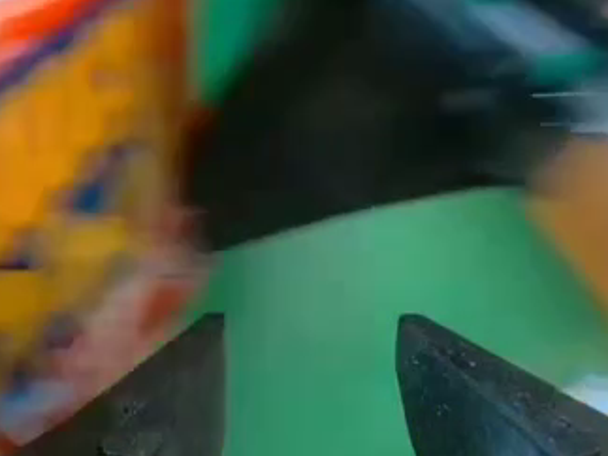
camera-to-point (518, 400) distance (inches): 2.9
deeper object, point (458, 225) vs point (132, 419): point (458, 225)
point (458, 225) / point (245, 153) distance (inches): 5.1
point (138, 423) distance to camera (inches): 2.6
